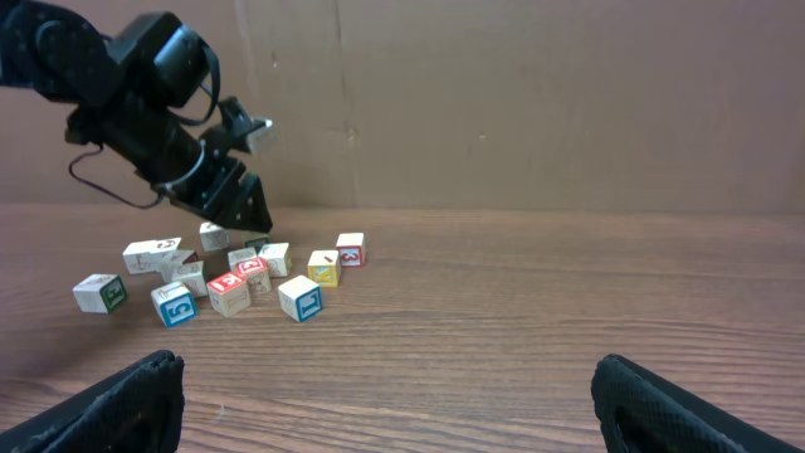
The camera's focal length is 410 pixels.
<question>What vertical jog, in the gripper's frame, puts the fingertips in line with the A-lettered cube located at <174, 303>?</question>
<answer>For the arm to point straight at the A-lettered cube located at <174, 303>, its up/down shift in the tool frame is 167 millimeters down.</answer>
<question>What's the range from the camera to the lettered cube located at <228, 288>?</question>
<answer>The camera is 406 millimeters from the lettered cube located at <228, 288>.</answer>
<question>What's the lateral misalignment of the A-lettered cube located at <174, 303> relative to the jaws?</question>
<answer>Approximately 225 millimeters left.</answer>
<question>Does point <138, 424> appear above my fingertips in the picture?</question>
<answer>No.</answer>
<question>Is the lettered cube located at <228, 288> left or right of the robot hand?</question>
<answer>Left for the lettered cube located at <228, 288>.</answer>
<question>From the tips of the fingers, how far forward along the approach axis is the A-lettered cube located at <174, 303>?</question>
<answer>Roughly 260 millimeters ahead of the tips.</answer>
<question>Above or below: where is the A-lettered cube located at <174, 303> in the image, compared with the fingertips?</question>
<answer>The A-lettered cube located at <174, 303> appears above the fingertips in the image.</answer>
